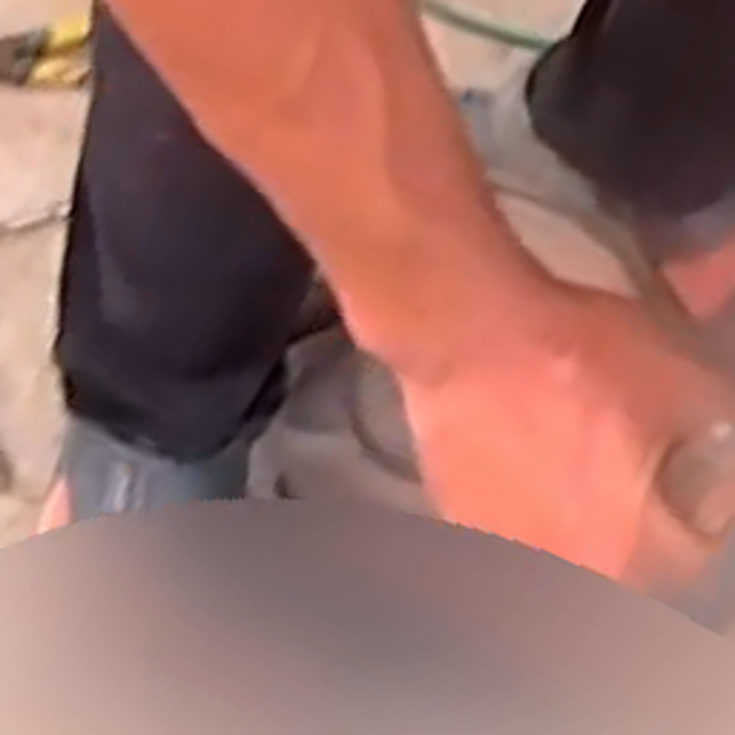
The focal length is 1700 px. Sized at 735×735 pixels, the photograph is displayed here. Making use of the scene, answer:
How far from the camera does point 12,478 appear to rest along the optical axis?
107.5 cm

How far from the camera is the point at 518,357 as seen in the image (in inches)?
19.72

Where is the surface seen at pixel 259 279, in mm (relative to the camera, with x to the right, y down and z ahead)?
(-53, -43, 832)

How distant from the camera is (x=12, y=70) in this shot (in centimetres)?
116.5

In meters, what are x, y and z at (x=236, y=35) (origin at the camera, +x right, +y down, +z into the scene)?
(-0.031, -0.080, 0.402)

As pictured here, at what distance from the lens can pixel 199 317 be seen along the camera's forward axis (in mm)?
827

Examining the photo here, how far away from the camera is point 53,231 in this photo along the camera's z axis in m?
1.137

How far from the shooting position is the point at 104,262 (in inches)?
32.84

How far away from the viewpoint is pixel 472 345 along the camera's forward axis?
1.642 feet

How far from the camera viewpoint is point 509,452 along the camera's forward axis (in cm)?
51.7

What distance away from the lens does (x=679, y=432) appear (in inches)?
20.19

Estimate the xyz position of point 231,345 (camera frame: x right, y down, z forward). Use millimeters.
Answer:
(-67, -11, 830)
